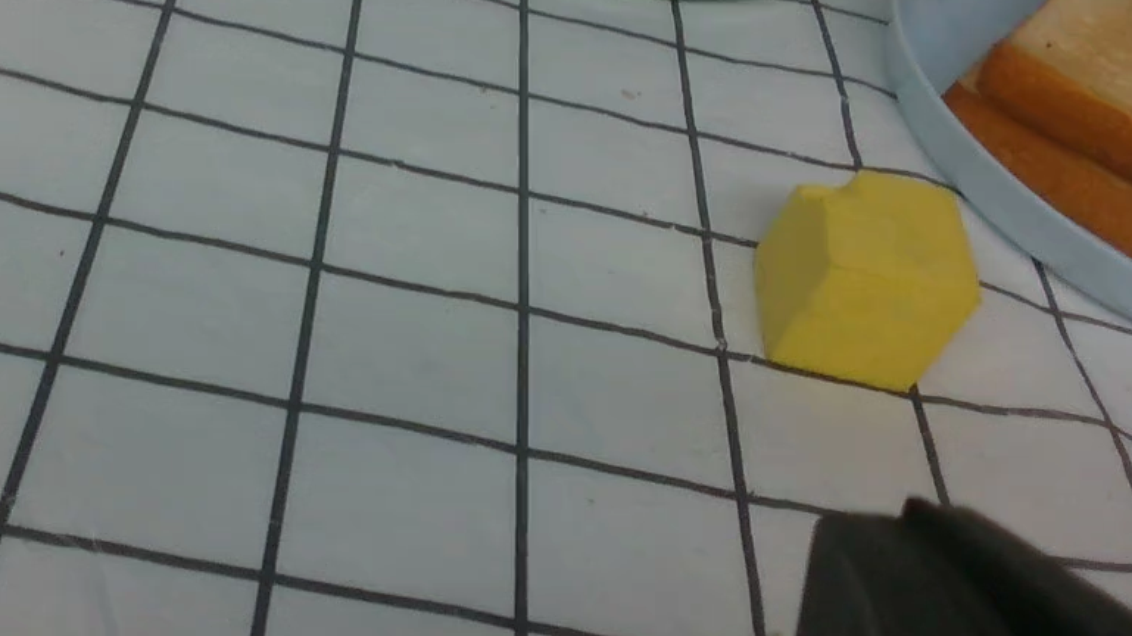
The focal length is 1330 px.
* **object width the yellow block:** 57 millimetres.
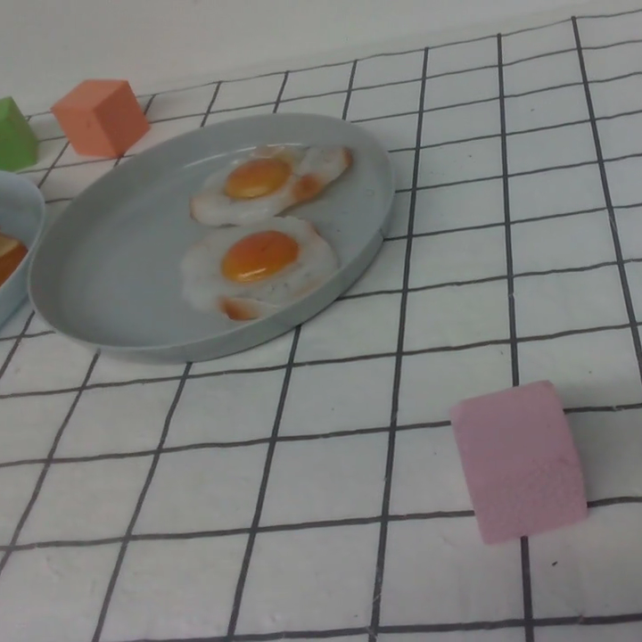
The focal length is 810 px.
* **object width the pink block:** 35 millimetres.
